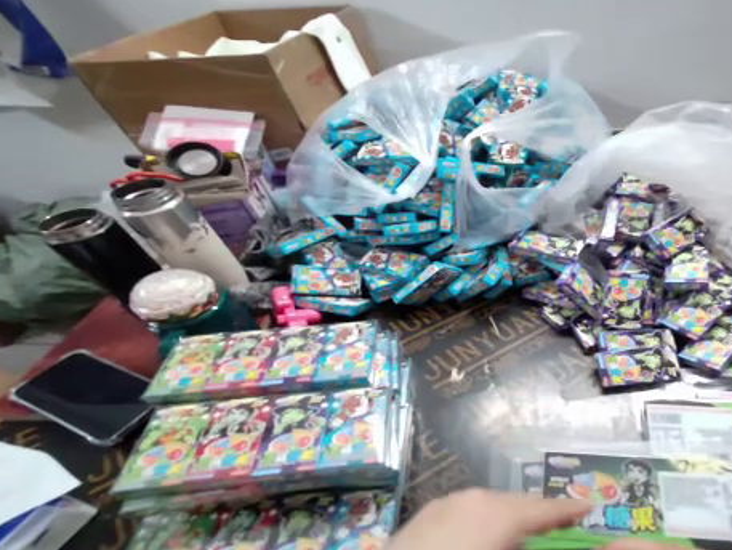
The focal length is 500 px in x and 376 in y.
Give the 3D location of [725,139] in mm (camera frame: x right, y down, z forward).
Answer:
(417, -211, 493)

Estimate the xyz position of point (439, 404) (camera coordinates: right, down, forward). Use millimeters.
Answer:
(82, 182, 543)

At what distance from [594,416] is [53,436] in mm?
560

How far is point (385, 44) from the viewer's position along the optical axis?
967mm

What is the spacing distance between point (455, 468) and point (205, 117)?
65.7 cm

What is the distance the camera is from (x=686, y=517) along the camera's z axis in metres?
0.377

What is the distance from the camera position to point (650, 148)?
49.8cm

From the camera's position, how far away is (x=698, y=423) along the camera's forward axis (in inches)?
16.66

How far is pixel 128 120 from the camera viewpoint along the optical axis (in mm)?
806

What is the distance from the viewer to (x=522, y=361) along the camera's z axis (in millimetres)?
550

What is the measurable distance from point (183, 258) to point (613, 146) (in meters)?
0.517

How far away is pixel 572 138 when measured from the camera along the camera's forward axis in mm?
586

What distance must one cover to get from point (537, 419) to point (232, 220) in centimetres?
50.2

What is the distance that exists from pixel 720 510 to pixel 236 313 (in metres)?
0.560

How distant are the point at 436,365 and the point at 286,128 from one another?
1.575 feet

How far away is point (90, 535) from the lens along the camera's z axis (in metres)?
0.536

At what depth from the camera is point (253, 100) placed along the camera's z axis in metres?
0.731

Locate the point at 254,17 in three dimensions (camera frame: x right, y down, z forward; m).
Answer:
(-0.191, -0.624, 0.975)
